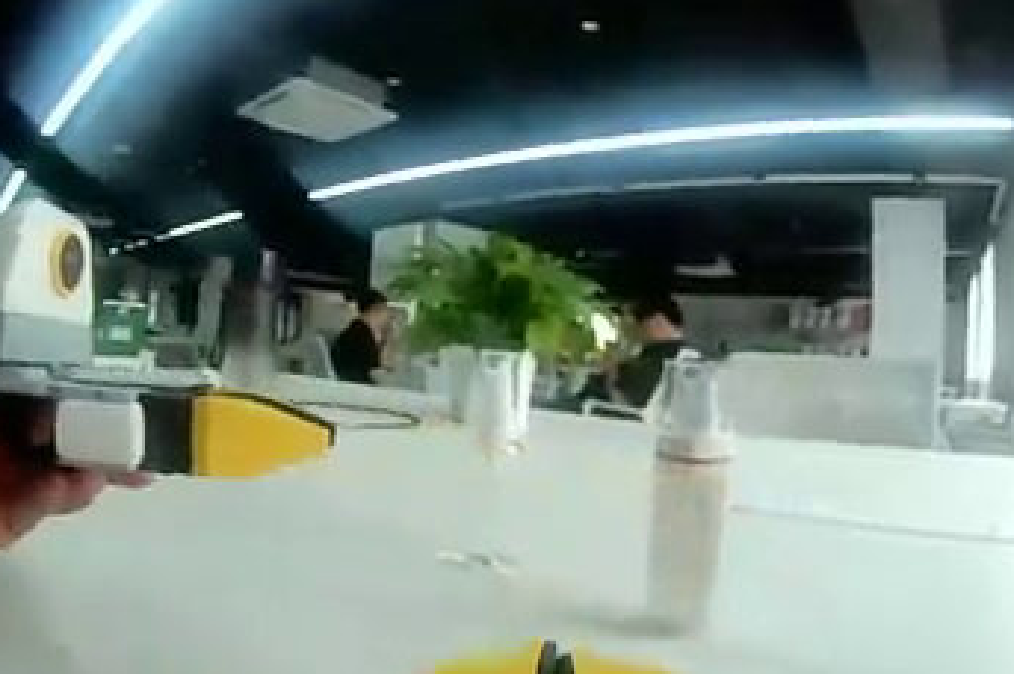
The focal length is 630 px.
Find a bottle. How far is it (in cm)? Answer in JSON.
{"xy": [693, 430], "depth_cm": 27.9}
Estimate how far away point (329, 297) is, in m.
5.23
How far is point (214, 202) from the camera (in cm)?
495.5
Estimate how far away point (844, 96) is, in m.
3.44
